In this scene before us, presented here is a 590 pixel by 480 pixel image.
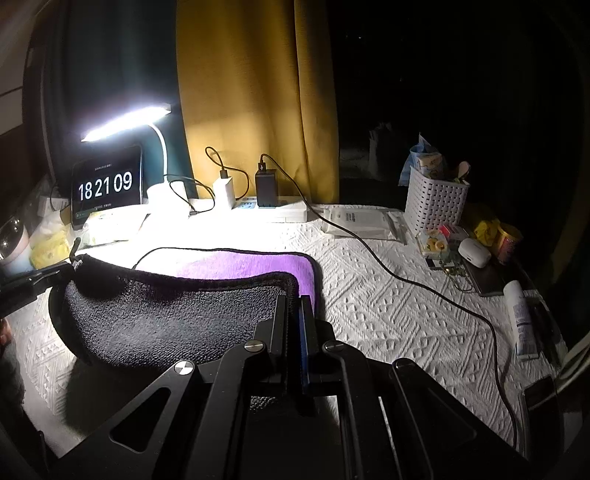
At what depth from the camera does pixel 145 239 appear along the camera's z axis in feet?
1.256

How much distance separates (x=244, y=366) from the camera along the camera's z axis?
0.061 metres

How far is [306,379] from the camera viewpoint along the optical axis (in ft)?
0.202

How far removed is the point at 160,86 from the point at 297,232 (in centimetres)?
44.4

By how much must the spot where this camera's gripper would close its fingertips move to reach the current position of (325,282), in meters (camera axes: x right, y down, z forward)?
(0.042, 0.019, 0.170)

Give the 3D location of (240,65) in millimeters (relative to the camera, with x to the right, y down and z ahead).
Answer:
(-94, -316, 313)

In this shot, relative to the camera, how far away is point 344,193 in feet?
1.594

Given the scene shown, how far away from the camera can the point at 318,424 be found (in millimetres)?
142

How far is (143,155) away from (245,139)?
274 millimetres

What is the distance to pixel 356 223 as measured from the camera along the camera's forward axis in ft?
1.261

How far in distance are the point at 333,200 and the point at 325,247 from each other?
16.8 centimetres

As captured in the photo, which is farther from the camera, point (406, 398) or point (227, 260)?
point (227, 260)

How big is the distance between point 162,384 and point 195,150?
0.499 meters

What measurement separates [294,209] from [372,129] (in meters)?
0.228

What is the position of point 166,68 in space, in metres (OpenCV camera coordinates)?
(-0.277, -0.379, 0.332)

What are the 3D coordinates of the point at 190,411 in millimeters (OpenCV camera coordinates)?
(-30, 50, 48)

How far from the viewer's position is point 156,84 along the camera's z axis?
0.346m

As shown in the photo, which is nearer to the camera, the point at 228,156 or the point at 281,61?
the point at 281,61

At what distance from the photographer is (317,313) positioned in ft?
0.839

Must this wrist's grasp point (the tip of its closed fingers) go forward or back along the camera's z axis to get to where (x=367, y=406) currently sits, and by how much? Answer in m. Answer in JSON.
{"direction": "back", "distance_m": 0.084}

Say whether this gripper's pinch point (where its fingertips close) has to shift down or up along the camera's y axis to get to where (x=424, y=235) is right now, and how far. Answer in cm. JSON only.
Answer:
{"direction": "up", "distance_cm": 4.6}

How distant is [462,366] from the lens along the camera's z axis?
0.542ft

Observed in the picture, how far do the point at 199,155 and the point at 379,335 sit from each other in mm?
482

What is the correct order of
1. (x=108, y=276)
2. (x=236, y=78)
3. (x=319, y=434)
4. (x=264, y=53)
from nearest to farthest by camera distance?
(x=319, y=434) < (x=108, y=276) < (x=264, y=53) < (x=236, y=78)

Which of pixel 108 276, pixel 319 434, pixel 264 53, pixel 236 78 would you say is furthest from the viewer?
pixel 236 78

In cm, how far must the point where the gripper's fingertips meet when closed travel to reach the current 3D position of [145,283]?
12.1

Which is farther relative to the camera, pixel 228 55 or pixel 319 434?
pixel 228 55
